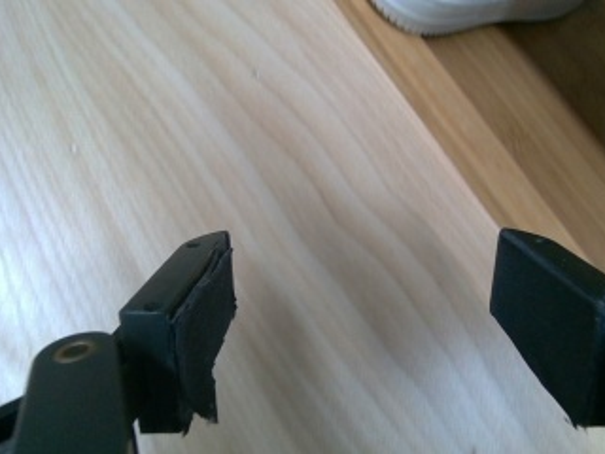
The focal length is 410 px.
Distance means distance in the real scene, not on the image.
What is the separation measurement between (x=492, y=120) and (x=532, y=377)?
4.53 inches

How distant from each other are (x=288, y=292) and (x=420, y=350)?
54 millimetres

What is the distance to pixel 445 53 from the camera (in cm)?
19.6

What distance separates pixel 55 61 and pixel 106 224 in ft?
0.223

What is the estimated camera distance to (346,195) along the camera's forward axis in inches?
6.47

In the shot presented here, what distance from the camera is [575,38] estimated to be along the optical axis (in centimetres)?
22.2

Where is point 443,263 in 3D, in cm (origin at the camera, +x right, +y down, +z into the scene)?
(5.7, 1.5, 16.3)

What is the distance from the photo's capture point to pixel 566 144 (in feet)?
0.637

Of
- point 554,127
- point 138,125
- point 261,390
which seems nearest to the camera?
point 261,390

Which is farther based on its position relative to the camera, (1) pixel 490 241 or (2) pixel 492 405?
(1) pixel 490 241

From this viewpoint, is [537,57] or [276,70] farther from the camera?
[537,57]

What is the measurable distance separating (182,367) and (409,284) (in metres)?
0.108

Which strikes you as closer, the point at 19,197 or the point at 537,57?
the point at 19,197

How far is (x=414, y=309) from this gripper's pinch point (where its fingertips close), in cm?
5.6

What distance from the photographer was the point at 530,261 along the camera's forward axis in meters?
0.080

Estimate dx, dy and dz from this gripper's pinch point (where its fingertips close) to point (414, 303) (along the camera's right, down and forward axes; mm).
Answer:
(27, 23, 44)

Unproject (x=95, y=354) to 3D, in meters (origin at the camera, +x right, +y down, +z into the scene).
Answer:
(-0.031, 0.019, 0.063)

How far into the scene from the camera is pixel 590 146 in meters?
0.197

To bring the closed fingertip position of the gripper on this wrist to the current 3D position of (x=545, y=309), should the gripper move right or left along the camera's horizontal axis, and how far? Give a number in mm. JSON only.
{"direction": "right", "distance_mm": 30}

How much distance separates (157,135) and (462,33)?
0.157 m

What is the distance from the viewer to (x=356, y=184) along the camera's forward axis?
6.57 inches

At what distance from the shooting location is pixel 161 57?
16.9 centimetres

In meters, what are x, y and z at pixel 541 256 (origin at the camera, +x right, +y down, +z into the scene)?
(0.048, 0.006, 0.079)

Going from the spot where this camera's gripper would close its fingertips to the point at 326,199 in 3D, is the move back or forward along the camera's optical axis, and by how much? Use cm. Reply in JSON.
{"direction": "forward", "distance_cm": 5.1}

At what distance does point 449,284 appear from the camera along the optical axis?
160 millimetres

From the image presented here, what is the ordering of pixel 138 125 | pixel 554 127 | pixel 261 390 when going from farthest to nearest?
pixel 554 127, pixel 138 125, pixel 261 390

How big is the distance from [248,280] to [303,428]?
0.171 ft
